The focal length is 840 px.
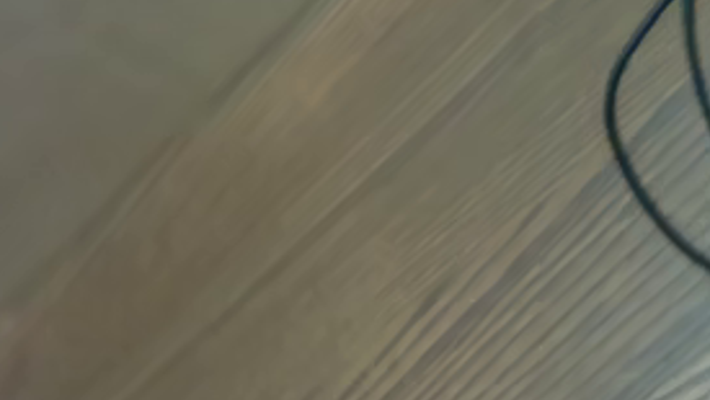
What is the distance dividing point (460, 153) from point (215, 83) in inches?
9.34

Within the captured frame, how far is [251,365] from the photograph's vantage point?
0.526 m

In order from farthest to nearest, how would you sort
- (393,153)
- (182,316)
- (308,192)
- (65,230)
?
(65,230)
(182,316)
(308,192)
(393,153)

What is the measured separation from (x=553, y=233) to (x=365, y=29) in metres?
0.216

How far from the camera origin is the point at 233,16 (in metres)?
0.609

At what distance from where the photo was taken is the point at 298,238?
536mm

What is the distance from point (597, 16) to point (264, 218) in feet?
0.816

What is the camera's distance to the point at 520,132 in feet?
1.470

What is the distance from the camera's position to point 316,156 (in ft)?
1.810

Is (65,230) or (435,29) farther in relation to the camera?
(65,230)

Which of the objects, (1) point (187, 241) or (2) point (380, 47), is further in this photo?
(1) point (187, 241)

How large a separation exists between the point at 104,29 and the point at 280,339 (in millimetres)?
235

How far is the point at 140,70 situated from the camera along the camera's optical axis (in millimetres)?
620

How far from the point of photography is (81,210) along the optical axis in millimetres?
692

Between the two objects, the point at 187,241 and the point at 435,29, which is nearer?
the point at 435,29

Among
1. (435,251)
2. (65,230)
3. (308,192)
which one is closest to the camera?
(435,251)

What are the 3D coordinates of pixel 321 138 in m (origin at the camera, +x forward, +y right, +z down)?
(0.555, -0.018, -0.039)

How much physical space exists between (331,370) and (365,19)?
230 millimetres

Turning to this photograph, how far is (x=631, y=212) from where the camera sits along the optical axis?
1.271ft

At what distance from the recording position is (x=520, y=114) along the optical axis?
0.452 meters

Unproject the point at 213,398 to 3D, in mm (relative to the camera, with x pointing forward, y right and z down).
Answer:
(539, -84, 124)

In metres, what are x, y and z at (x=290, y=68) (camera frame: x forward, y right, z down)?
(0.600, -0.039, -0.088)

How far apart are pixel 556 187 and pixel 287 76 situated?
0.242 metres
